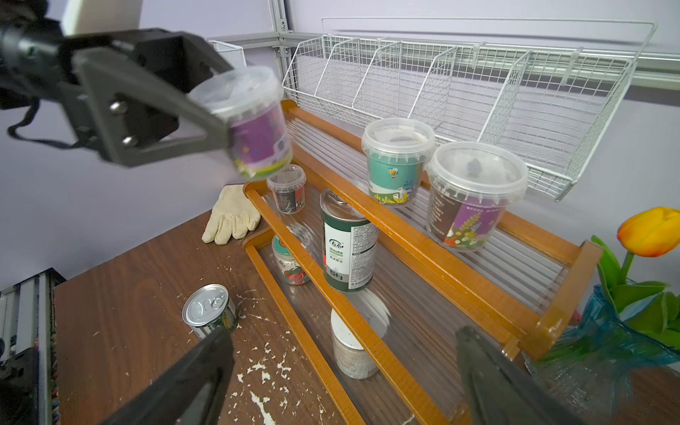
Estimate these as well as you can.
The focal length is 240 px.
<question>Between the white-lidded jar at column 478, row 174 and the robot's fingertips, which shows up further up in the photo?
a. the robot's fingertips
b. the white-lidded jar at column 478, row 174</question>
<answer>b. the white-lidded jar at column 478, row 174</answer>
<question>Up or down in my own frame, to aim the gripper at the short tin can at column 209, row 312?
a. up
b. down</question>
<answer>b. down</answer>
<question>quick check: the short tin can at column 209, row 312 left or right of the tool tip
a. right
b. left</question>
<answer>b. left</answer>
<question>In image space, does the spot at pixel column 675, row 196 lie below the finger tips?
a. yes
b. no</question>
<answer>b. no</answer>
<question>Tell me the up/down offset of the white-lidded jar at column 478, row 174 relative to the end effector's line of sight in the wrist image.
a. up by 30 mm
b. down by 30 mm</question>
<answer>a. up by 30 mm</answer>
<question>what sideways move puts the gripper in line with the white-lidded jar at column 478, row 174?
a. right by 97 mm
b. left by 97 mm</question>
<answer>a. right by 97 mm</answer>
